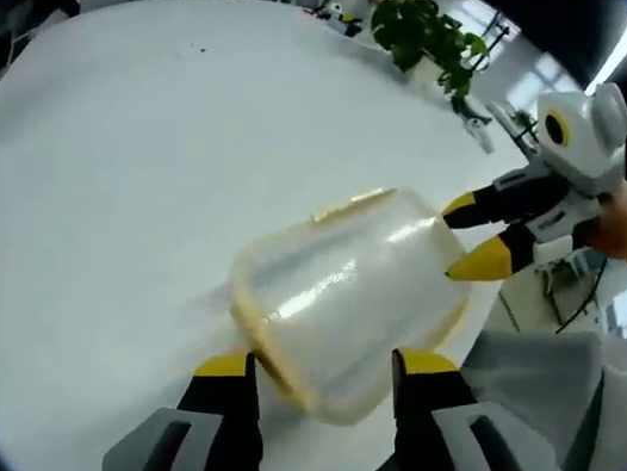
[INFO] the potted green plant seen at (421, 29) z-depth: 0.44 m
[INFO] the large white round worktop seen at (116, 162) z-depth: 0.18 m
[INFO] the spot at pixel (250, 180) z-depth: 0.23 m
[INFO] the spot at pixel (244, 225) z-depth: 0.21 m
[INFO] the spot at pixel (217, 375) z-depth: 0.08 m
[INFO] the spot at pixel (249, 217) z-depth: 0.22 m
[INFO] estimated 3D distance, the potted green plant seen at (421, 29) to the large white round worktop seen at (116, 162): 0.70 m
